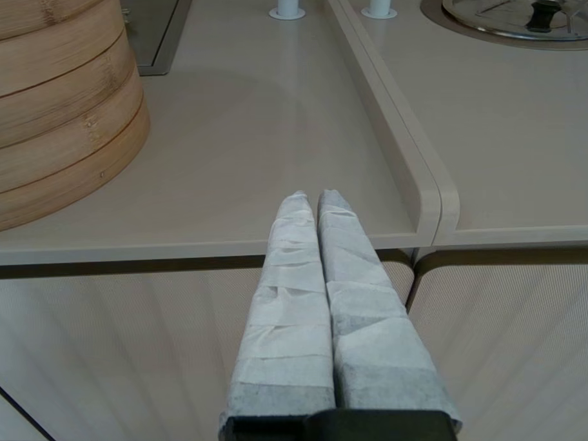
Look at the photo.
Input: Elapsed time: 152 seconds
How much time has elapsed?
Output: 152 seconds have elapsed.
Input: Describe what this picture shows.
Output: A gripper with two fingers wrapped in whitish tape points toward a beige counter, with a round wooden steamer-like stack on the left and part of a shiny metal-rimmed lid at the top right.
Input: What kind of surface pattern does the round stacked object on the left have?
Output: Light wood grain
Input: Tell me the distance from the viewpoint to the beige counter seen at (249,145).
Output: Looks like 14.6 inches.
Input: Would the spot at (164,263) be farther from the viewpoint than the spot at (171,82)? Yes or no?
Output: no
Input: Assess if the spot at (416,247) is at a larger distance from the camera than the spot at (215,95). Yes or no?
Output: no
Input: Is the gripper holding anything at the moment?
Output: No, its two wrapped fingers are close together with nothing visible held between them.
